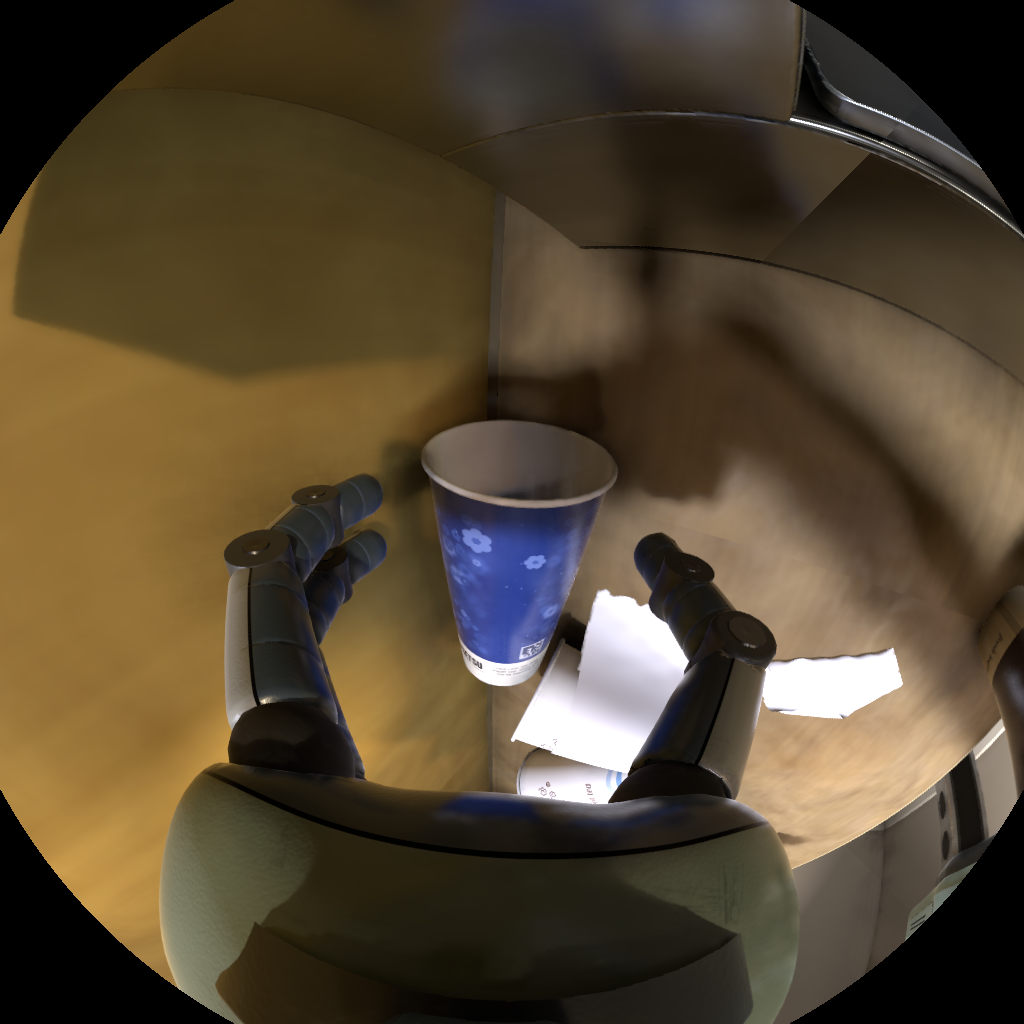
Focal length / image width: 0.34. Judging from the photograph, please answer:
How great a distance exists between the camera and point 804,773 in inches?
6.45

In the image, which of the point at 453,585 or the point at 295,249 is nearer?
the point at 295,249

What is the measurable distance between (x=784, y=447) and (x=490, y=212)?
203 mm

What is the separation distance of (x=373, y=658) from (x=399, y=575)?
5.1 cm

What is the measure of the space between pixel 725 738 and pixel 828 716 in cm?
22.1

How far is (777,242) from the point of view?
0.073 meters

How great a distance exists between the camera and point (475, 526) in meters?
0.136

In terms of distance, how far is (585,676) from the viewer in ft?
0.637

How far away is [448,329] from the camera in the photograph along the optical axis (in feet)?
0.524

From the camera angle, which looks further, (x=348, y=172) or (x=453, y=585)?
(x=453, y=585)

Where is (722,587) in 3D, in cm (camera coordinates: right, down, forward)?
(11.9, 4.3, 17.1)

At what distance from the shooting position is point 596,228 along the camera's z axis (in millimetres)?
108

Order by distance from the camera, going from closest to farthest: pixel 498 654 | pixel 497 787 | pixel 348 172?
pixel 348 172, pixel 498 654, pixel 497 787

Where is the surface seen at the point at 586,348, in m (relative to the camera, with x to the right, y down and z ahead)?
(0.039, -0.085, 0.167)

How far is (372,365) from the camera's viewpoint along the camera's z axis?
5.08 inches

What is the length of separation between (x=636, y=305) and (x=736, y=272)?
0.055 meters

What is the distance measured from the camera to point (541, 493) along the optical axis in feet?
0.693

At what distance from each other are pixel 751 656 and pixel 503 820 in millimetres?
69

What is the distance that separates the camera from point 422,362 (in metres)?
0.153

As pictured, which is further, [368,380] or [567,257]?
[567,257]

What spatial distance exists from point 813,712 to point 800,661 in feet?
0.155

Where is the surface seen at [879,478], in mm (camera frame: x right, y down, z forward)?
(180, -16, 104)

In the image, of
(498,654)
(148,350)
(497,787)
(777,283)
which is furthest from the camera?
(497,787)
